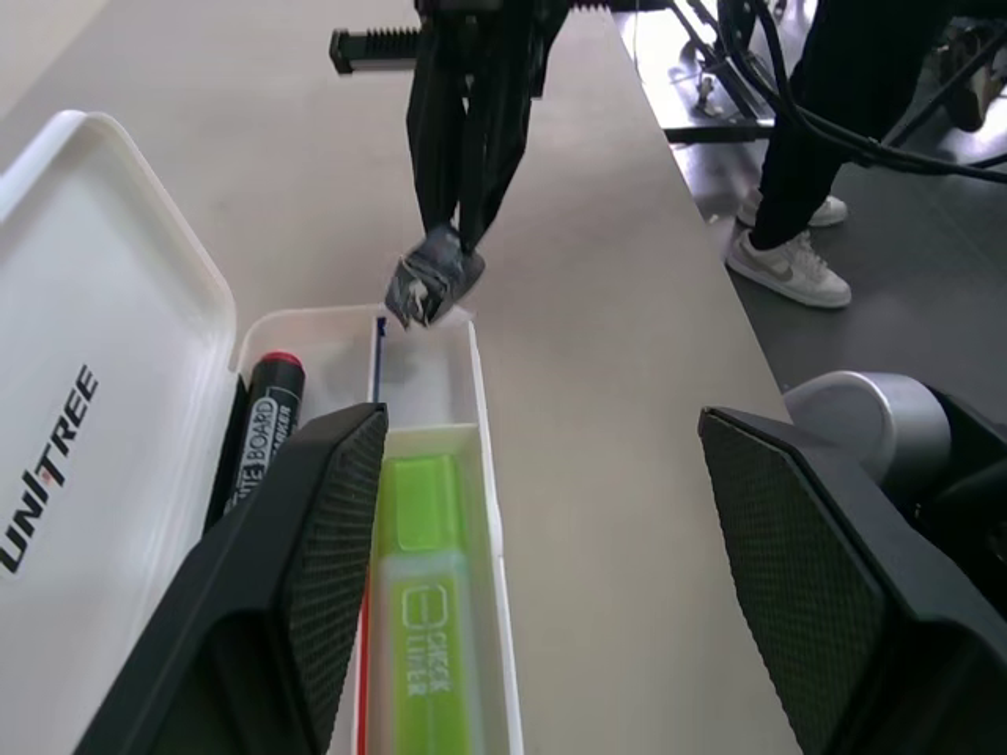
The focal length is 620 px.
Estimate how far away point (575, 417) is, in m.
0.240
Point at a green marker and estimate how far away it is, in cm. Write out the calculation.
Location: (425, 685)
Edges: (372, 605), (471, 605)
Size in pixels = 471 - 372 = 99 px
Real size ≈ 2.5 cm
Depth = focal length · real size / size in pixels = 620 · 2.5 / 99 = 15.7 cm
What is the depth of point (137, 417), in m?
0.171
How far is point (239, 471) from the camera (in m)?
0.179
